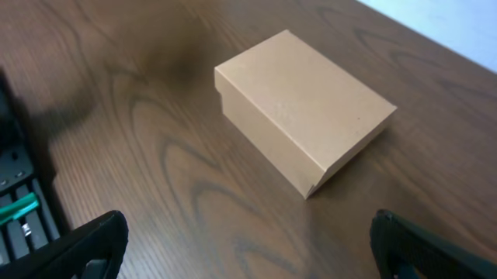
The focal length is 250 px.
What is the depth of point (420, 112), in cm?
42.3
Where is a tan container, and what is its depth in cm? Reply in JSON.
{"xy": [307, 113], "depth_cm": 29.4}
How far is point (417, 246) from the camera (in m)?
0.069
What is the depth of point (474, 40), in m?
0.483
